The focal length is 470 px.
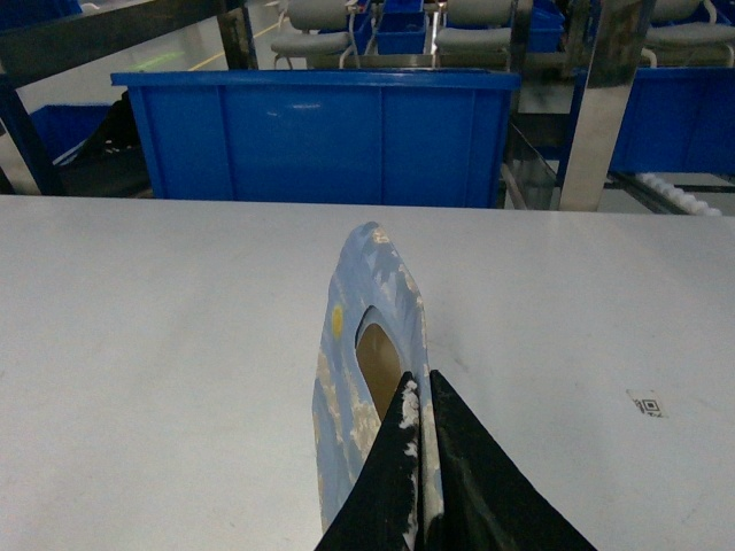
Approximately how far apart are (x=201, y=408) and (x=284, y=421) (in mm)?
56

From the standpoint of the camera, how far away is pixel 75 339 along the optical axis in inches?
13.73

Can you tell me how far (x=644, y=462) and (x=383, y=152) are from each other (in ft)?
1.311

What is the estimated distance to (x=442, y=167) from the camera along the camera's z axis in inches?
20.86

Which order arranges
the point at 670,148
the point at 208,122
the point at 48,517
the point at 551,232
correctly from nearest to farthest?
the point at 48,517 → the point at 551,232 → the point at 208,122 → the point at 670,148

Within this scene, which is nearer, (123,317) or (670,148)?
(123,317)

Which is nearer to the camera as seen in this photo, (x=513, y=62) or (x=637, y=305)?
(x=637, y=305)

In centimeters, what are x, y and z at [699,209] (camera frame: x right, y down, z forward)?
(45.3, -10.5, 64.1)

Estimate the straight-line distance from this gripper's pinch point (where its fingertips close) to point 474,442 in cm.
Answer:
2.7

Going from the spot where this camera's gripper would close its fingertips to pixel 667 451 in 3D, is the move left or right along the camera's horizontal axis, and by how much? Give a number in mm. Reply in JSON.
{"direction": "right", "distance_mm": 155}

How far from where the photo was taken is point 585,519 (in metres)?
0.231

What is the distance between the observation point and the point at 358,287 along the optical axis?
15.4cm

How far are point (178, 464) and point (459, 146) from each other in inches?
16.43

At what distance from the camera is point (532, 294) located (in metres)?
0.374

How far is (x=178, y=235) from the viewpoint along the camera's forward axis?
0.465 m

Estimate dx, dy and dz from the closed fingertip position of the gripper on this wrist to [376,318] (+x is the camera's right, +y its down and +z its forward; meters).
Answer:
(-0.009, -0.012, 0.037)

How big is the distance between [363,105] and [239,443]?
381 millimetres

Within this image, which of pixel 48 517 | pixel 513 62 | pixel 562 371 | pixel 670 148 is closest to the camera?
pixel 48 517

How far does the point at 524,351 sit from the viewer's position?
0.323 metres

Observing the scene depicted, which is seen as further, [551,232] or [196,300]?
[551,232]

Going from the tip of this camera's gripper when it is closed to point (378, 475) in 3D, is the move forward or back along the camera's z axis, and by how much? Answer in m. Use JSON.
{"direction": "back", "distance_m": 0.032}

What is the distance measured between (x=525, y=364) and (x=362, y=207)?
24.9 centimetres

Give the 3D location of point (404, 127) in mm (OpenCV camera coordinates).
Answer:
(31, -174, 514)

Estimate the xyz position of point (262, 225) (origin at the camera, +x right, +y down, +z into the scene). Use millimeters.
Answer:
(-117, -60, 471)

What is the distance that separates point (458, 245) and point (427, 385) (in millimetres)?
357

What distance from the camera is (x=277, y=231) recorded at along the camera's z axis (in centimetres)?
46.3

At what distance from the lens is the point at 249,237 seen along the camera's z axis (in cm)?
45.9
